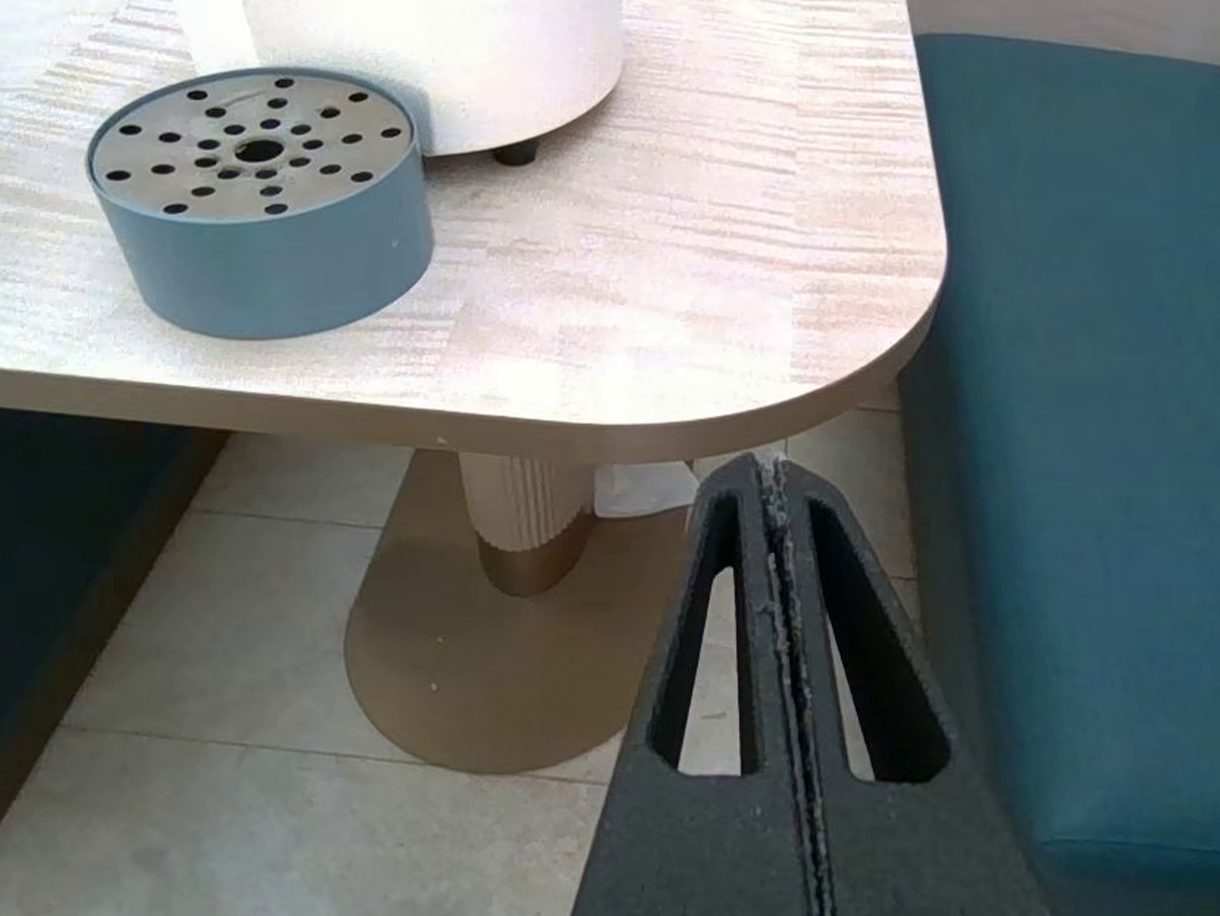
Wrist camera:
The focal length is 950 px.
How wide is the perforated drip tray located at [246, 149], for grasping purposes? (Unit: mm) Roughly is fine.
About 109 millimetres across.
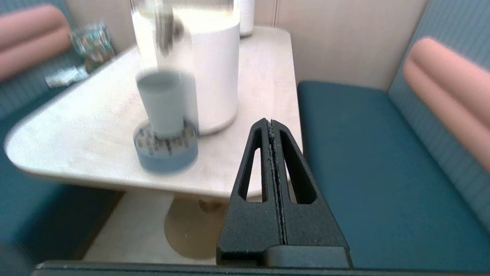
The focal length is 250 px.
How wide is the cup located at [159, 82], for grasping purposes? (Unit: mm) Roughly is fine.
About 69 millimetres across.
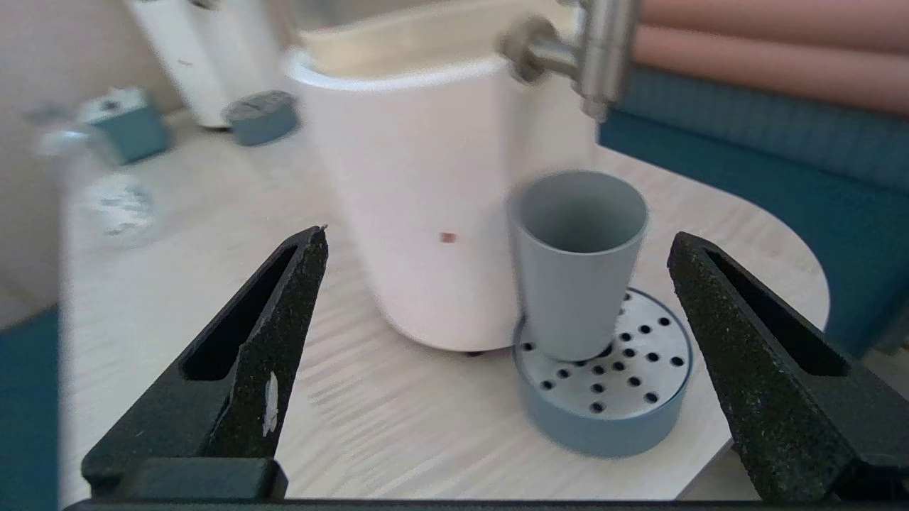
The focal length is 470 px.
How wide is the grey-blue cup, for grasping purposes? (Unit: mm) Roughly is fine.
About 69 millimetres across.
